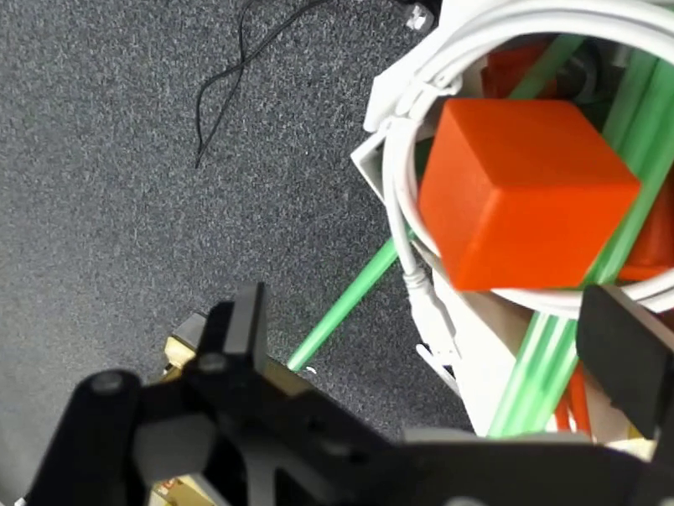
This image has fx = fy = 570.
<question>Grasp planning: width of the orange block seen at (x=529, y=189)? Answer in millimeters. A rough figure will do. Format: JSON</question>
<answer>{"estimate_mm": 72}</answer>
<question>Camera-to-orange block seen at (x=529, y=189) range? Answer in millimeters. A rough figure will do. Format: JSON</question>
<answer>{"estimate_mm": 173}</answer>
